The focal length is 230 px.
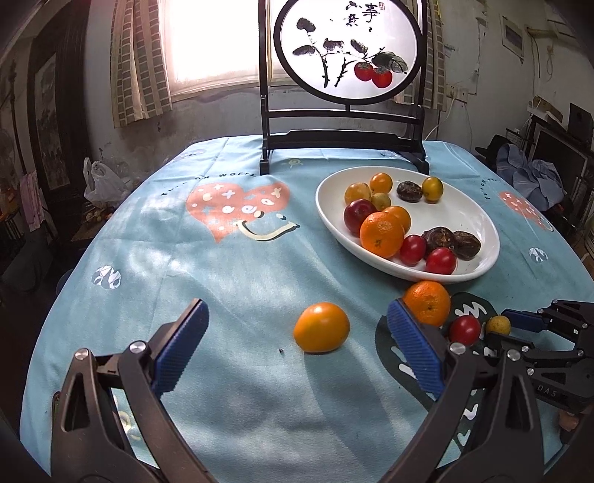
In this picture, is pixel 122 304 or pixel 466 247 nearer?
pixel 122 304

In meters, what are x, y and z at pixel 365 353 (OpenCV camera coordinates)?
(0.054, 0.094, 0.159)

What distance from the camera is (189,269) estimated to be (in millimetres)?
223

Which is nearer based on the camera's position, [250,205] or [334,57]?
[250,205]

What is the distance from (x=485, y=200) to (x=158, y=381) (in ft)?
1.688

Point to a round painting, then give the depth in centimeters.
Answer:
[349,48], 33.3 centimeters

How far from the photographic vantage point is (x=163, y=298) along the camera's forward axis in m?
0.191

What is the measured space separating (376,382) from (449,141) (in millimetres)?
1349

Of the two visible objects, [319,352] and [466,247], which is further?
[466,247]

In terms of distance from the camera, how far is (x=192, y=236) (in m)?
0.263

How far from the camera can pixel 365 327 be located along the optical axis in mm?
176

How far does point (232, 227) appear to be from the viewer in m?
0.277

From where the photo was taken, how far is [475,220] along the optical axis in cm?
26.4

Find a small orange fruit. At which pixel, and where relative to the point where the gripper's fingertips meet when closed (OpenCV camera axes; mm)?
(321,327), offset (17, 29, 19)

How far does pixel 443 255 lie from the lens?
0.182m

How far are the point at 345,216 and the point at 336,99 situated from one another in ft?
1.001

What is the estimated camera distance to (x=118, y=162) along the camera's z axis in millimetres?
1004

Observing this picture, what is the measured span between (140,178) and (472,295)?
1382mm

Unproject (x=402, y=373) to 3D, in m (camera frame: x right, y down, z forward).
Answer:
(0.083, 0.109, 0.142)
